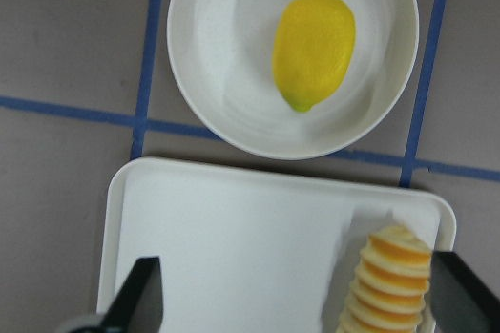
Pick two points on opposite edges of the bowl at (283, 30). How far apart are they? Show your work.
Physical span ≈ 19.7 cm
Opposite edges: (167, 30), (418, 30)
Apparent span = 418 - 167 = 251 px
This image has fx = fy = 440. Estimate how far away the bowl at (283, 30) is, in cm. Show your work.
Depth = focal length × physical span / apparent span = 440 × 19.7 / 251 = 34.5 cm
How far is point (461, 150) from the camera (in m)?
0.393
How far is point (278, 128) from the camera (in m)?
0.377
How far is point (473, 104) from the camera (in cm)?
38.7
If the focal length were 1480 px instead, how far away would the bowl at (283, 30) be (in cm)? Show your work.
Depth = focal length × physical span / apparent span = 1480 × 19.7 / 251 = 116.2 cm
